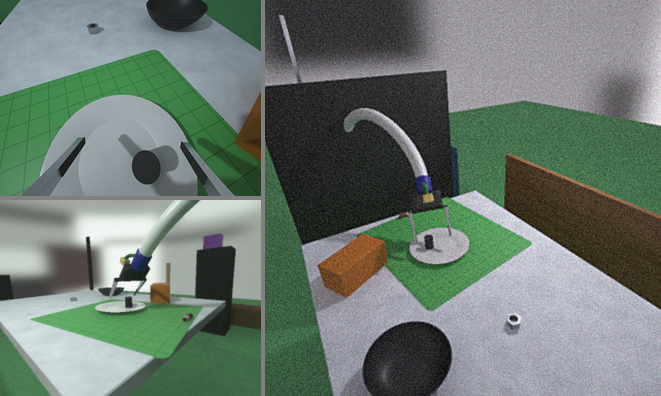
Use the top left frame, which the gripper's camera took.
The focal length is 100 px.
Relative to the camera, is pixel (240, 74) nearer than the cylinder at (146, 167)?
No
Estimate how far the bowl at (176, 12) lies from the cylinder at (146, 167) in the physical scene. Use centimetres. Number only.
47.0
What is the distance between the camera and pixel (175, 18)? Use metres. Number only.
0.261
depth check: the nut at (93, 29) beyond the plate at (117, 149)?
Yes
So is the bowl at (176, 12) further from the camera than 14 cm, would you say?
Yes
